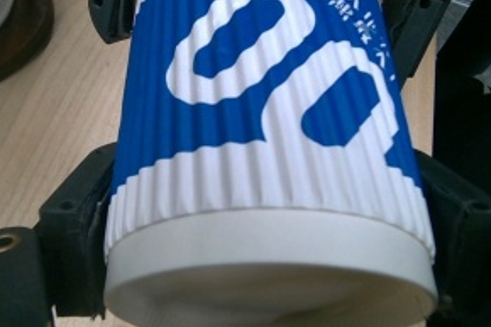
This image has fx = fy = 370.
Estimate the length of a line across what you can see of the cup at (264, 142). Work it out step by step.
Actual span: about 5.2 cm
Endpoints: (119, 142), (410, 142)
Span in pixels = 410 - 119 = 291 px
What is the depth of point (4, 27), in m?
0.192
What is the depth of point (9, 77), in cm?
19.4
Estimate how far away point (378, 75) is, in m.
0.067
